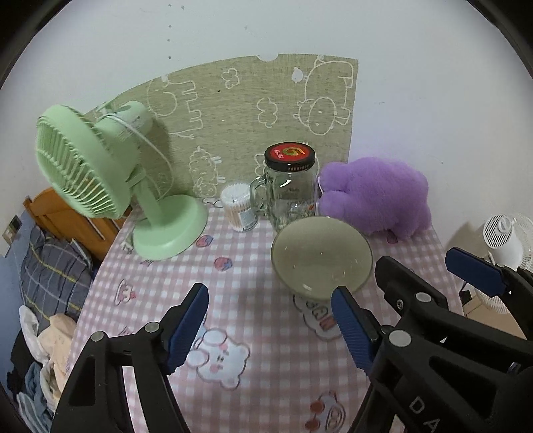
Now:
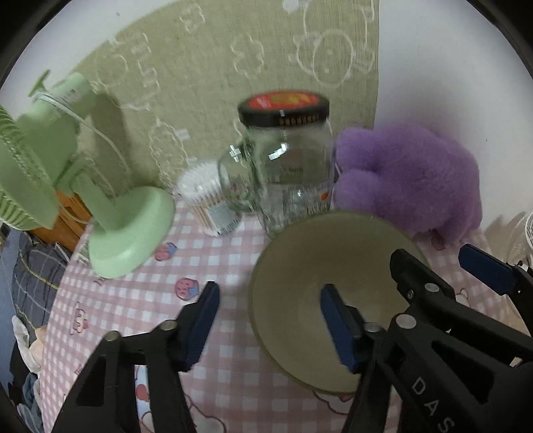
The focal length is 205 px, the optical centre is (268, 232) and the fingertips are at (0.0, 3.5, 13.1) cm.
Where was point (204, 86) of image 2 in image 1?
[236, 128]
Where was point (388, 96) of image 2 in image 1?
[359, 138]
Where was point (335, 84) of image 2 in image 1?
[322, 133]
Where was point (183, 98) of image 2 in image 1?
[220, 134]
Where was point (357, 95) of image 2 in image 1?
[337, 139]
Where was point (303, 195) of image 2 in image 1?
[298, 206]
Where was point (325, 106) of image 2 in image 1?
[313, 158]
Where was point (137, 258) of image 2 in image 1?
[182, 245]
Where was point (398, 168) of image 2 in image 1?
[360, 189]
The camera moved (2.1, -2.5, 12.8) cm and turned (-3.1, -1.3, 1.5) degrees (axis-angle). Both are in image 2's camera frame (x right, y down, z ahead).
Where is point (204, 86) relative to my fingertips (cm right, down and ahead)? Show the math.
Match in image 1: (236, 128)
Lens distortion: too large to triangulate
Estimated depth ≈ 18.9 cm
Right of the camera ≈ -7.6 cm
Down from the camera ≈ -17.5 cm
From the fingertips = (right, down, depth) - fingertips = (-7.6, -17.5, 18.9) - (0.0, 3.5, 13.1) = (-7.6, -21.0, 5.8) cm
Between the fingers? no
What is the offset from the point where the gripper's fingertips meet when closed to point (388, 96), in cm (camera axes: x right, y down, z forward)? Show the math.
Match in image 1: (359, 138)
Lens distortion: too large to triangulate
Estimated depth ≈ 17.1 cm
Right of the camera ≈ 14.2 cm
Down from the camera ≈ -16.2 cm
From the fingertips = (right, down, depth) - fingertips = (14.2, -16.2, 17.1) - (0.0, 3.5, 13.1) = (14.2, -19.7, 4.0) cm
Between the fingers? no
